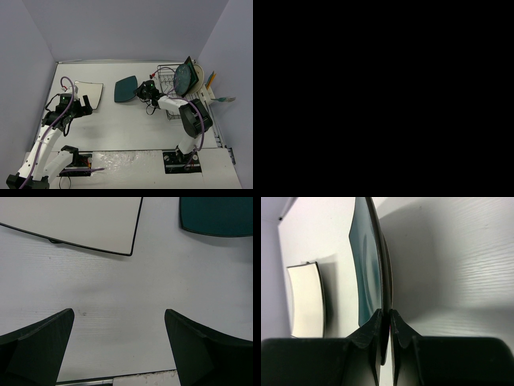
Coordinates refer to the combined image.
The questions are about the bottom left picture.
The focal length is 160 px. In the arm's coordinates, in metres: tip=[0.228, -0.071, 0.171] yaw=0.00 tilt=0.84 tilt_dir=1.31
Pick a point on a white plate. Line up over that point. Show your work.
White plate: pixel (79, 220)
Going straight down, the gripper lands at: (99, 296)
Error right in the picture ~ -0.035 m
Error up in the picture ~ 0.126 m
Picture right, in the arm's axes = (cos(yaw), sin(yaw)) = (cos(0.00), sin(0.00)) = (1.000, 0.000)
Picture up, in the arm's axes = (-sin(yaw), cos(yaw)) = (0.000, 1.000)
Move = error right * picture right + error up * picture up = -0.035 * (1.000, 0.000) + 0.126 * (0.000, 1.000) = (-0.035, 0.126) m
New position = tip + move = (0.228, -0.071) + (-0.035, 0.126) = (0.193, 0.055) m
Length of the move = sqrt((-0.035)**2 + 0.126**2) = 0.131 m
Lined up already (within 0.02 m)? 0.131 >= 0.02, so no
